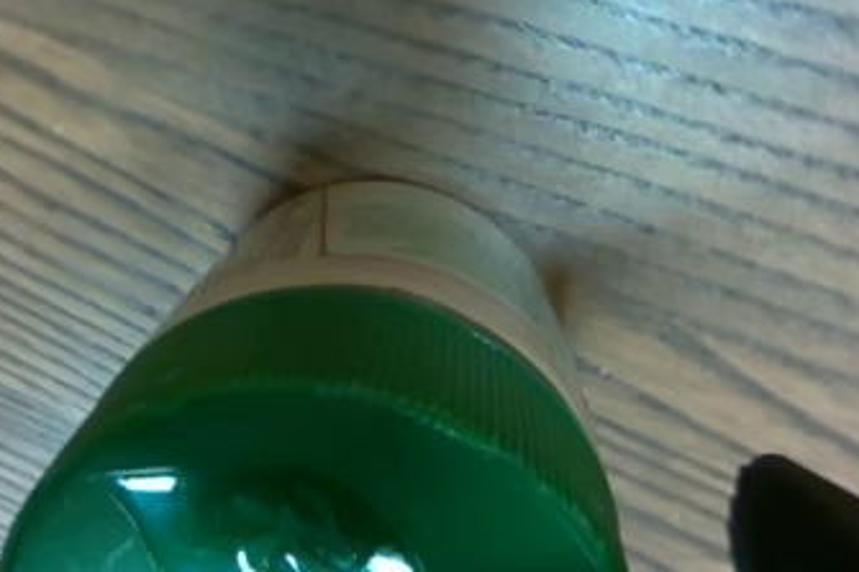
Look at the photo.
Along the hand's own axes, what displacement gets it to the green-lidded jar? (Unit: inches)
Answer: Move the gripper 0.0 inches left, 0.6 inches up and 0.6 inches back.
